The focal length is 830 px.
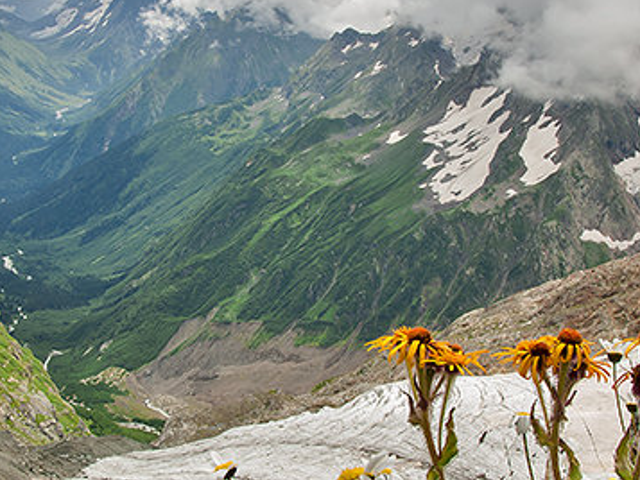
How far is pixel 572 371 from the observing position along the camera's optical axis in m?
5.75

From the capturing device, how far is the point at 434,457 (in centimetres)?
568

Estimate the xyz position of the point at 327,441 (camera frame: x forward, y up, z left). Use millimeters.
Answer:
(74231, -17579, -317)

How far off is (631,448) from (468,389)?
68296 millimetres

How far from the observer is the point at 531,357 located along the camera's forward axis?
579cm

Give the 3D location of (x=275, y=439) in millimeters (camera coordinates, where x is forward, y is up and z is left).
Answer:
(77882, -18423, 4452)

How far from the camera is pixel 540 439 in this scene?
5.26 metres

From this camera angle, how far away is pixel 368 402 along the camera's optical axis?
81.8 m

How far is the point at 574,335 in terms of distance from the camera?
5.71 m

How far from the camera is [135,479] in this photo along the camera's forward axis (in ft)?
242

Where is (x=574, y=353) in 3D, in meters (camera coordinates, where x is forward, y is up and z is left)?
(5.73, -0.74, -1.64)

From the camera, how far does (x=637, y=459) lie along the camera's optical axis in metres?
5.84

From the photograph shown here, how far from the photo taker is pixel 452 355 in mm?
5727
